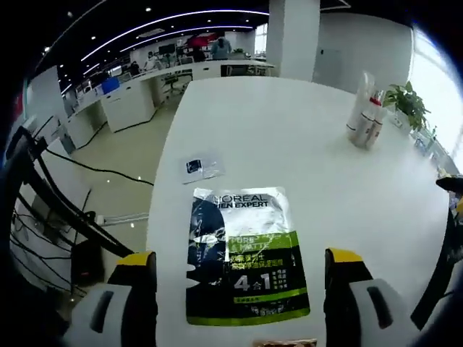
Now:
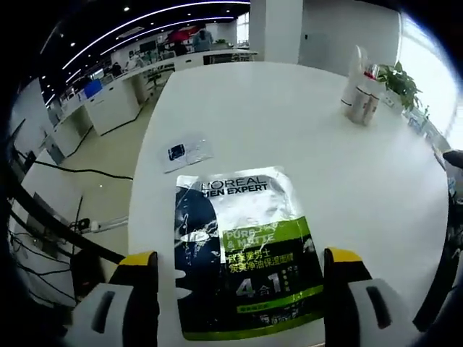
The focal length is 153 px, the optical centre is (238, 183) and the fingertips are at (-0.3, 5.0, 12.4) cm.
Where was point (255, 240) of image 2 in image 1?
[253, 246]
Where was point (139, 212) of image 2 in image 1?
[159, 213]
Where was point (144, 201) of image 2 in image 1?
[163, 206]
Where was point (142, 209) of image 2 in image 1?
[162, 212]
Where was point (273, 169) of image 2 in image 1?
[274, 189]
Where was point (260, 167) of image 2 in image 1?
[264, 186]
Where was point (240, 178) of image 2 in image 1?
[246, 195]
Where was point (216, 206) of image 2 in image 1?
[225, 216]
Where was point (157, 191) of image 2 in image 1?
[176, 198]
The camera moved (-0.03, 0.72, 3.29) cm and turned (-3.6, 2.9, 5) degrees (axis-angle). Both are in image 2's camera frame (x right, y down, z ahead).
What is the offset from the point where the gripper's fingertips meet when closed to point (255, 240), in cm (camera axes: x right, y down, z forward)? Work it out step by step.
Same point in image 1: (253, 246)
Lens distortion: small
Without the rotation = (253, 246) rotated by (3.6, -2.9, -5) degrees = (250, 234)
Parallax in y = 234 - 240 = -6 px, too small to triangulate
Estimated depth ≈ 11.8 cm
Right of the camera ≈ 1.3 cm
Down from the camera ≈ 4.6 cm
From the fingertips = (right, down, depth) - fingertips = (1.3, 4.6, 11.8) - (-0.3, 5.0, 12.4) = (1.6, -0.4, -0.6) cm
Between the fingers? yes
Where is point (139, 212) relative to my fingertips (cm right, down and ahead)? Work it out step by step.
Same point in image 1: (159, 213)
Lens distortion: too large to triangulate
Estimated depth ≈ 13.4 cm
Right of the camera ≈ -10.4 cm
Down from the camera ≈ 3.0 cm
From the fingertips = (right, down, depth) - fingertips = (-10.4, 3.0, 13.4) - (-0.3, 5.0, 12.4) = (-10.1, -2.0, 1.0) cm
Between the fingers? no
